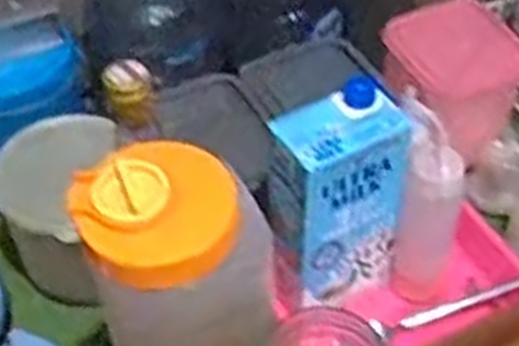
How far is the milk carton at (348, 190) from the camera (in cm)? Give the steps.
Endpoints: (347, 81), (347, 294)
Actual span ≈ 17.1 cm
Span in pixels = 294 - 81 = 213 px
Focal length ≈ 940 px
Depth = focal length * actual span / span in pixels = 940 * 17.1 / 213 = 75.5 cm
